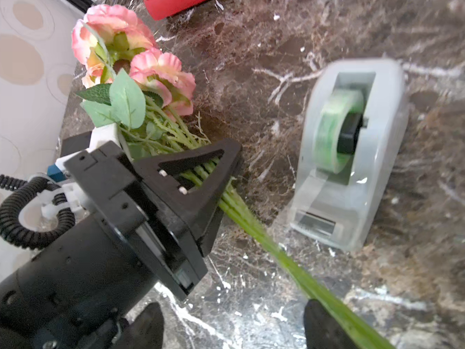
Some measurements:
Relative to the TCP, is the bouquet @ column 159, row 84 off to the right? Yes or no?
no
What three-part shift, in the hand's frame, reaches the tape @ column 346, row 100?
Relative to the jaws and in their own frame, the tape @ column 346, row 100 is 6.8 cm to the right, 6.5 cm up and 8.5 cm forward.
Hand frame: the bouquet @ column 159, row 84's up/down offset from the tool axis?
In the wrist camera image, the vertical offset of the bouquet @ column 159, row 84 from the gripper's pointing line is 6.5 cm up.
